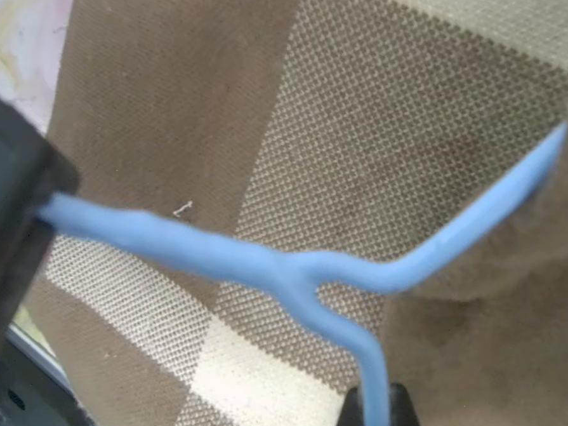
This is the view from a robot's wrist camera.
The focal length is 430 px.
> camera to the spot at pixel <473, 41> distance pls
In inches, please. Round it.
About 4 in.
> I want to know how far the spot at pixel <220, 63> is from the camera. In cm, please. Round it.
About 15 cm.
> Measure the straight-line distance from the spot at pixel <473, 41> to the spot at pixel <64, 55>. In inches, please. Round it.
About 6 in.
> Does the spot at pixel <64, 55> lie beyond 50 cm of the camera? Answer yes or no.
No.
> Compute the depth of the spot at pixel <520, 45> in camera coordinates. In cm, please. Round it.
About 9 cm.
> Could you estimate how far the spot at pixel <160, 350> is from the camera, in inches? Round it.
About 7 in.
